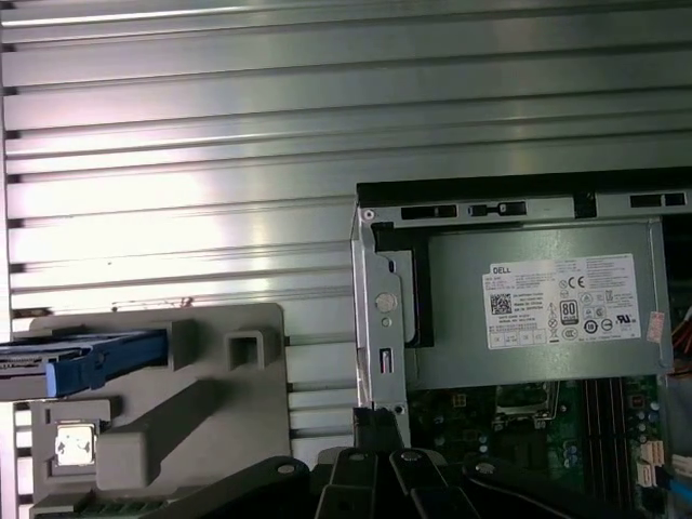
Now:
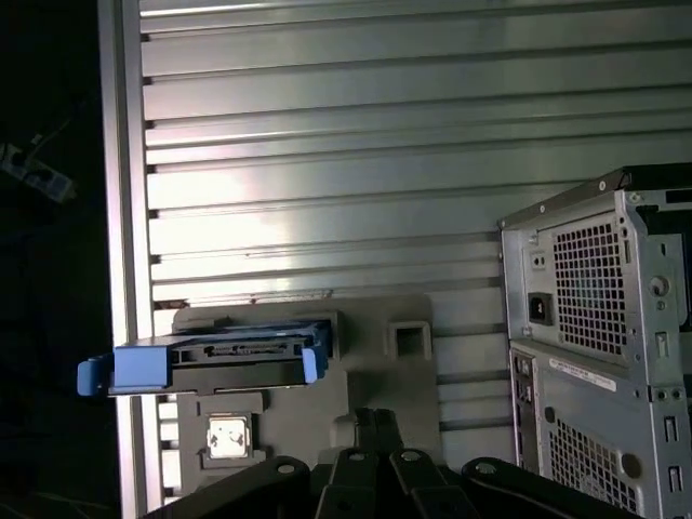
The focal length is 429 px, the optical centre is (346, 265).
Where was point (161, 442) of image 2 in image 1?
[17, 450]
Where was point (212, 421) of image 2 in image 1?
[60, 428]
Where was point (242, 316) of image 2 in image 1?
[97, 324]
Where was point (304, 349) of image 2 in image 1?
[49, 364]
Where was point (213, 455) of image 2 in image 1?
[61, 462]
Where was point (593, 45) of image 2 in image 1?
[450, 56]
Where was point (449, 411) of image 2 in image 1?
[300, 419]
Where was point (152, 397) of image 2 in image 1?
[10, 405]
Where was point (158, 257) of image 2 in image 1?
[22, 266]
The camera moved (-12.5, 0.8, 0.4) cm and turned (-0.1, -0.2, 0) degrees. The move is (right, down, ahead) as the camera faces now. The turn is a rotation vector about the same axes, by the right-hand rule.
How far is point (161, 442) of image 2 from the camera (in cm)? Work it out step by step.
Same point in image 1: (17, 450)
Lens distortion: small
Without the rotation = (17, 450) rotated by (0.1, 0.2, 0) degrees = (20, 449)
Shift in x = 20 - 161 = -141 px
Pixels from centre = 20 - 346 = -326 px
Depth = (focal length × move right - pixels from centre × move ahead) / shift = (429 × (-12.5) - (-326) × 0.4) / (-141) = (-5362.5 - (-130.4)) / (-141) = -5232.1 / (-141) = 37.1 cm
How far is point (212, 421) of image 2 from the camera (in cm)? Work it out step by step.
Same point in image 1: (60, 428)
Lens distortion: small
Without the rotation = (60, 428) rotated by (0.1, 0.2, 0) degrees = (62, 427)
Shift in x = 62 - 212 = -150 px
Pixels from centre = 62 - 346 = -284 px
Depth = (focal length × move right - pixels from centre × move ahead) / shift = (429 × (-12.5) - (-284) × 0.4) / (-150) = (-5362.5 - (-113.6)) / (-150) = -5248.9 / (-150) = 35.0 cm
